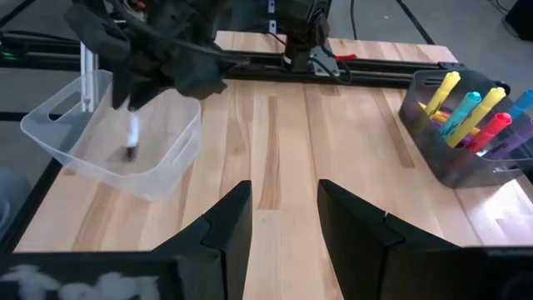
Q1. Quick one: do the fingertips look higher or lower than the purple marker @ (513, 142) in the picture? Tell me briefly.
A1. In the picture, the fingertips appear lower than the purple marker @ (513, 142).

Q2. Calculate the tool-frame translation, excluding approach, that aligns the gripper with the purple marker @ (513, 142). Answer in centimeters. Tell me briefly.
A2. Shift 33.0 centimeters to the right and 6.6 centimeters down.

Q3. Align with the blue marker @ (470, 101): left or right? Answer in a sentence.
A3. For alignment with the blue marker @ (470, 101), the direction of travel is right.

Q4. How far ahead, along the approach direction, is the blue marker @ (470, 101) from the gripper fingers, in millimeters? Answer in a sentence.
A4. Projected onto the approach axis, the distance from the fingertips to the blue marker @ (470, 101) comes to 269 millimeters.

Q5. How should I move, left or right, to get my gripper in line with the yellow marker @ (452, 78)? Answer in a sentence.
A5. To center on the yellow marker @ (452, 78), the arm must translate right.

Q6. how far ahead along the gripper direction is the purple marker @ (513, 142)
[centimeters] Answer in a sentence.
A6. The fingertips would draw level with the purple marker @ (513, 142) after a forward move of 25.4 centimeters.

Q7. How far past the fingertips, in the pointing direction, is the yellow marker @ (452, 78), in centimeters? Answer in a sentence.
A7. The approach-axis offset between the TCP and the yellow marker @ (452, 78) is 31.2 centimeters.

